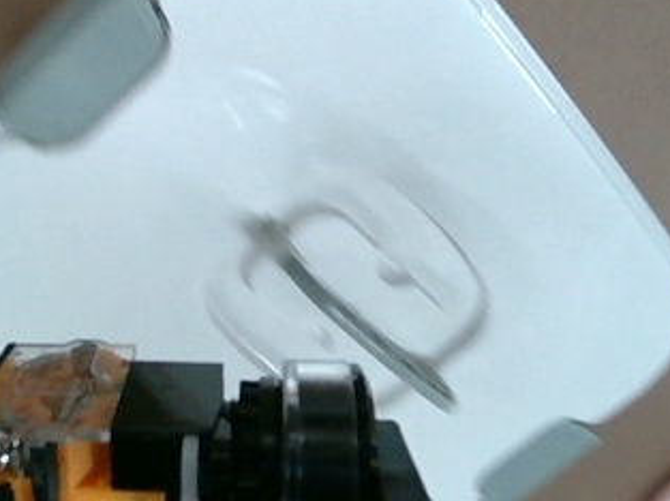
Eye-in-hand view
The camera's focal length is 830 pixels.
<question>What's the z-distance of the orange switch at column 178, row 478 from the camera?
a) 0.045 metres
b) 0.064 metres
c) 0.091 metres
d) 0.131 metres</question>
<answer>d</answer>
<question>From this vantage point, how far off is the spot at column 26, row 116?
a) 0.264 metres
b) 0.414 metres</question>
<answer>a</answer>
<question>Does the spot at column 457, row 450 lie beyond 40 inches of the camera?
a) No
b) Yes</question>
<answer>a</answer>
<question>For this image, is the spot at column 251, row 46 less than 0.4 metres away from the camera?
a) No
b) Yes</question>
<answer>b</answer>
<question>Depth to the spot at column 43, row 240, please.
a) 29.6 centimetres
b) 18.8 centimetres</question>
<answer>a</answer>
